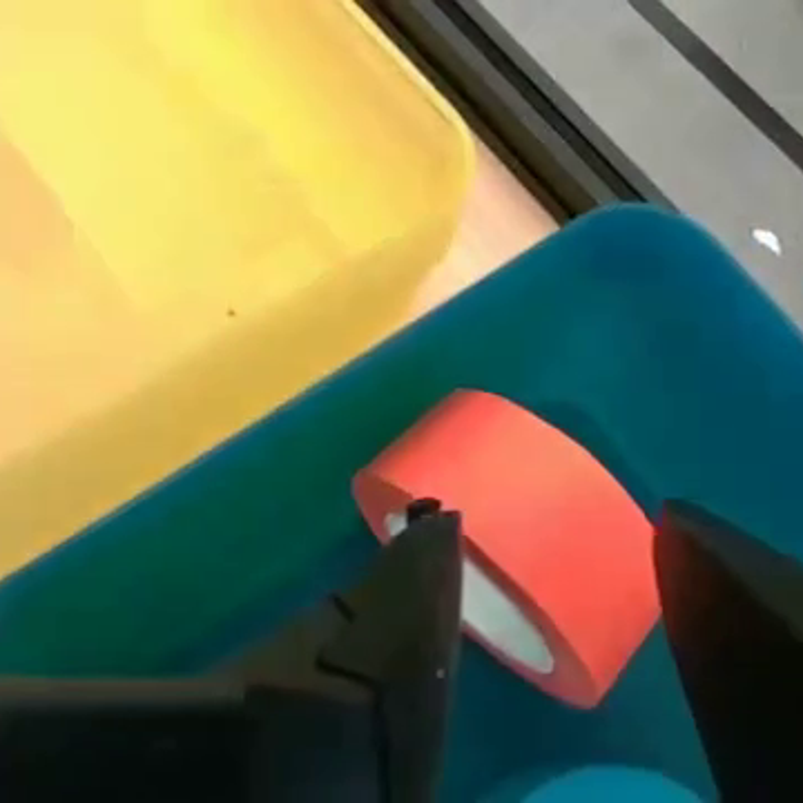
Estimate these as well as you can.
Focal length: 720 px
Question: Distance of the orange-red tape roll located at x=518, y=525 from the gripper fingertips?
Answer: 0.7 cm

